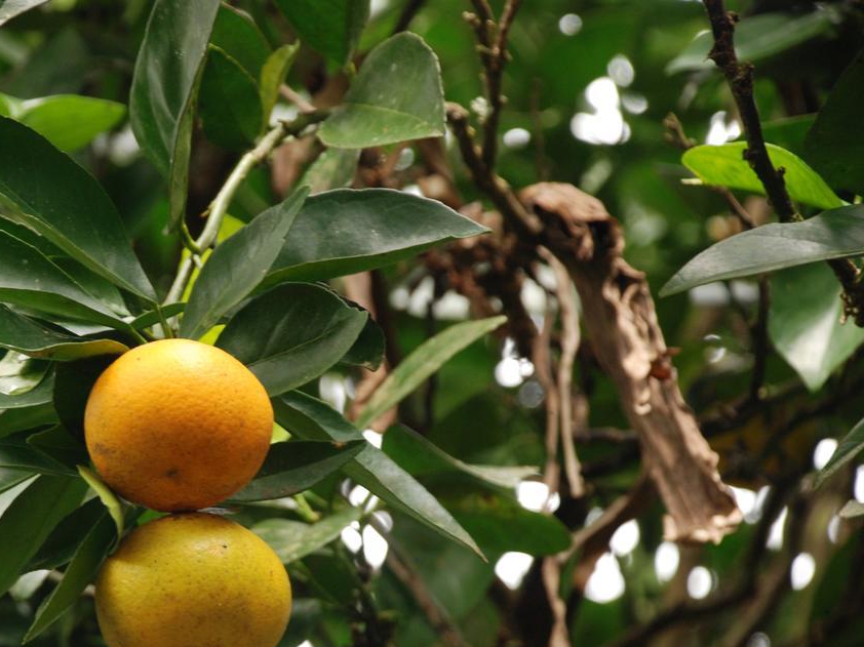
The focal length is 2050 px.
### How far is the peeling bark at (x=637, y=360) from the ripe orange at (x=192, y=600)?
244 millimeters.

### How far is the fruit stem at (x=230, y=196) from the spot at (x=533, y=220)?
192 millimeters.

### How far is the spot at (x=68, y=53) from the spot at (x=18, y=274)?
405 millimeters.

### Depth-wise, the peeling bark or the ripe orange at (x=192, y=600): which comes first?
The ripe orange.

### Compute the depth of the fruit stem at (x=230, y=196) in camera coordinates.
729 millimeters.

### Please report the distance between the lens and the spot at (x=68, y=53).
1047 millimeters.

